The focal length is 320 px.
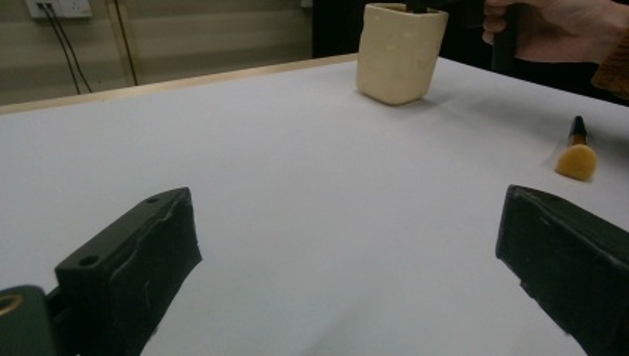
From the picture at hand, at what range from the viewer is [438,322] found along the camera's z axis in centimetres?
16.8

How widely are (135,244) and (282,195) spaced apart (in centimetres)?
18.1

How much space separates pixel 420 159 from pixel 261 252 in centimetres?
18.4

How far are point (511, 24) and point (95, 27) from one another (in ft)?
4.501

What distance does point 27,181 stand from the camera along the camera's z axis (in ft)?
0.784

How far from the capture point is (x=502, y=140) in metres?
0.358

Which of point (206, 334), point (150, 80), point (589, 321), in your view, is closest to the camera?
point (589, 321)

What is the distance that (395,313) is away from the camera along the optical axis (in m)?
0.171

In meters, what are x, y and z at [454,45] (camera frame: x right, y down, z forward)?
(0.400, -0.383, 0.918)

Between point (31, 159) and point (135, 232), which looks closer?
point (135, 232)

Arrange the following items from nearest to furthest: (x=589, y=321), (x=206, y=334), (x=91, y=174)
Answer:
1. (x=589, y=321)
2. (x=206, y=334)
3. (x=91, y=174)

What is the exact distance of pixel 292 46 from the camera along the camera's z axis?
1764mm

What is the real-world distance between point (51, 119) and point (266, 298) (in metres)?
0.306

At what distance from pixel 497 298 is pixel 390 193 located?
104 millimetres

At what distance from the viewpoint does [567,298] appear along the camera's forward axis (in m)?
0.070

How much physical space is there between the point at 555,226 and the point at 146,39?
1564mm

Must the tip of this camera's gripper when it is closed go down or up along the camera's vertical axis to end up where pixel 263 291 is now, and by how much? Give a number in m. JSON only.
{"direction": "down", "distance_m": 0.054}

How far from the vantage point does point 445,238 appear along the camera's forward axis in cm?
22.2

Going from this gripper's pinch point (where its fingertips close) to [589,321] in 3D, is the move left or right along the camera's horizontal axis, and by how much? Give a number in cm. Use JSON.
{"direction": "right", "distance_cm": 4.7}

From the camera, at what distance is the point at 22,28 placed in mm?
1056

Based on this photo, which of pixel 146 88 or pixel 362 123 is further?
pixel 146 88

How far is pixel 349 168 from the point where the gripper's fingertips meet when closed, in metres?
0.175

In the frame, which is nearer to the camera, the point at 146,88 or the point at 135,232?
the point at 135,232

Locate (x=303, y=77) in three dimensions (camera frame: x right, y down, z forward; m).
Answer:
(-0.018, -0.153, 0.487)

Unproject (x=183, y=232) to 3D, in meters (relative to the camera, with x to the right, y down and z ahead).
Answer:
(-0.035, 0.014, 0.086)

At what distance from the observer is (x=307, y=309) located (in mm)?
169

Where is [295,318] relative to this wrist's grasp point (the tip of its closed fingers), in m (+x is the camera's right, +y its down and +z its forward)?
(-0.019, 0.064, 0.051)
